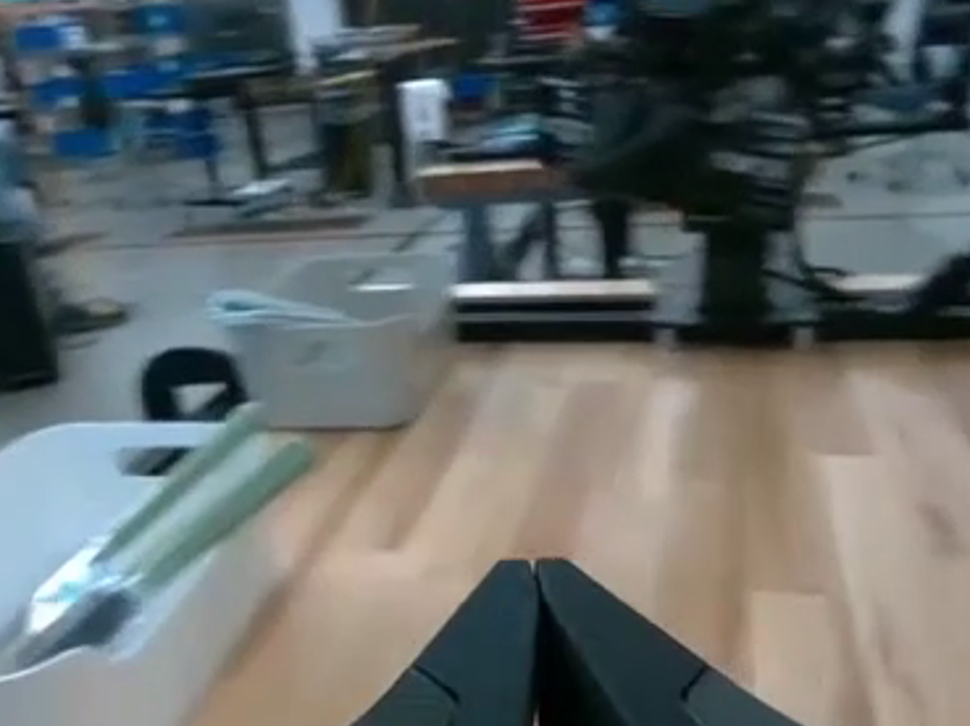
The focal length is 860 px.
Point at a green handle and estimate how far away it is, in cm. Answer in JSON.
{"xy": [243, 427], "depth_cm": 42.5}
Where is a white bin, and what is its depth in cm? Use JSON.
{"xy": [332, 374], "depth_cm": 59.0}
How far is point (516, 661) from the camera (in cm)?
7.5
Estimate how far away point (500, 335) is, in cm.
76.3
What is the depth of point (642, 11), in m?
0.503
